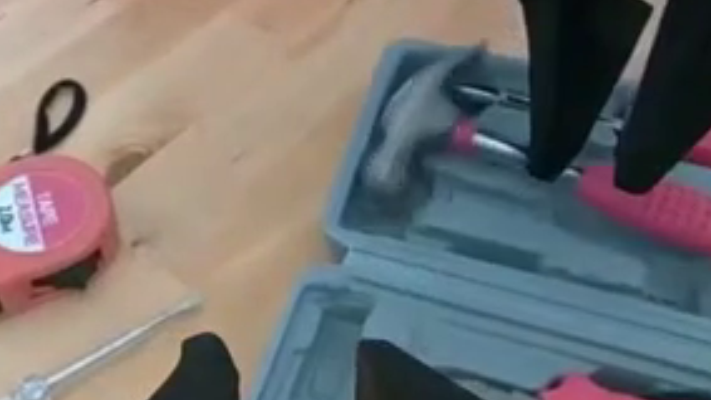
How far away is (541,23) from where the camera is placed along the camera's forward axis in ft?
0.931

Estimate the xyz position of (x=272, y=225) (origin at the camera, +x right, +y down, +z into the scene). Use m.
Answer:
(-0.034, 0.010, 0.328)

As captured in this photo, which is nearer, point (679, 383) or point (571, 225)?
point (679, 383)

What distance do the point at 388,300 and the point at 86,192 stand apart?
0.122m

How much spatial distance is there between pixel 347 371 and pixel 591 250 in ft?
0.366

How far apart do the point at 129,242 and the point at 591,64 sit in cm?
18.0

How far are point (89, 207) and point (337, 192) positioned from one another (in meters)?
0.096

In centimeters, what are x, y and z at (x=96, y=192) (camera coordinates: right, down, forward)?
(-10.0, -0.3, 30.4)

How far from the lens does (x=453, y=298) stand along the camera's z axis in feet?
0.943

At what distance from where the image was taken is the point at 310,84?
38.7 cm

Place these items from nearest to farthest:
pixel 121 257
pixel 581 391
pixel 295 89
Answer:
pixel 581 391 → pixel 121 257 → pixel 295 89

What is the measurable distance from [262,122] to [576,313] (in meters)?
0.157

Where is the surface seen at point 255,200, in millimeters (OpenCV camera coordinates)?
(-43, 0, 337)

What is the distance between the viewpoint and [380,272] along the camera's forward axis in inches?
11.40

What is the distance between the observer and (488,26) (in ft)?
1.403

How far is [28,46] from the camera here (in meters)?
0.389

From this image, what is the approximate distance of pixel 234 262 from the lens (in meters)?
0.314

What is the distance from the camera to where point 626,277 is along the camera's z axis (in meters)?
0.317

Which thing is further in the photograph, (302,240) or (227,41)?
(227,41)

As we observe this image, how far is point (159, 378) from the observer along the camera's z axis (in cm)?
27.6

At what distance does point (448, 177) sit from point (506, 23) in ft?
0.437

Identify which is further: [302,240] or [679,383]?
[302,240]

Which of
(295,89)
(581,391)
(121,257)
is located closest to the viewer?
(581,391)
